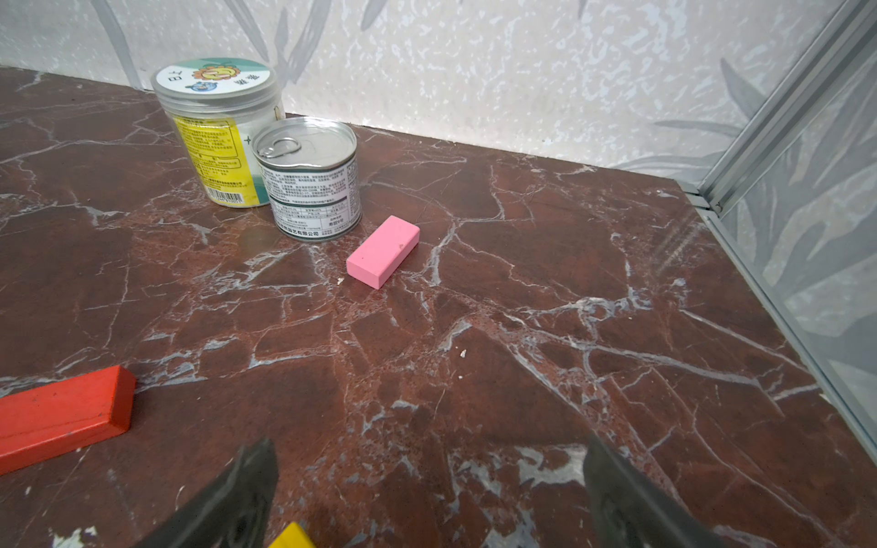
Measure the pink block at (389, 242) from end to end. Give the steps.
True size ≈ 6.1 cm
Edge pixels: (358, 279), (407, 222)
Apparent size = √((407 − 358)² + (279 − 222)²) = 75 px
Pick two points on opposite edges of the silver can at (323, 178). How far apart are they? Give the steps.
True size ≈ 6.5 cm
Edge pixels: (264, 182), (357, 176)
Apparent size = √((357 − 264)² + (182 − 176)²) = 93 px
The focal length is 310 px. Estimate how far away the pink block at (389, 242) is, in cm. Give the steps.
Depth = focal length × true size ÷ apparent size = 310 × 6.1 ÷ 75 = 25.2 cm
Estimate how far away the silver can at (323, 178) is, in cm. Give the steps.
Depth = focal length × true size ÷ apparent size = 310 × 6.5 ÷ 93 = 21.7 cm
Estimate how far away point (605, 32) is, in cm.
33.4
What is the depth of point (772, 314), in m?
0.254
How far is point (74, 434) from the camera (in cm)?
14.2
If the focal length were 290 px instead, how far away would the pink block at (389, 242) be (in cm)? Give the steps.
Depth = focal length × true size ÷ apparent size = 290 × 6.1 ÷ 75 = 23.6 cm
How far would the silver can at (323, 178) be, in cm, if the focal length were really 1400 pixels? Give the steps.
Depth = focal length × true size ÷ apparent size = 1400 × 6.5 ÷ 93 = 97.8 cm
